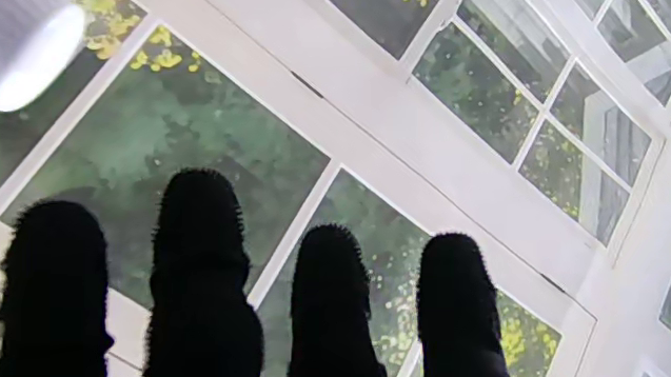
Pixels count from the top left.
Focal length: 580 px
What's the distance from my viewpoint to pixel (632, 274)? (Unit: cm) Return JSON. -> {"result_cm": 73.8}
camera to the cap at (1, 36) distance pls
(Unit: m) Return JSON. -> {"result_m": 0.114}
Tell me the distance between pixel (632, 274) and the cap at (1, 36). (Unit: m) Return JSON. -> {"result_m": 0.775}
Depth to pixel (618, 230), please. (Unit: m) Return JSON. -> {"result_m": 0.738}
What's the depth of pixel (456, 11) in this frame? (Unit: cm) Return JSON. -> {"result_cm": 65.9}
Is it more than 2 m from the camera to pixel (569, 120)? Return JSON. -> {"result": false}
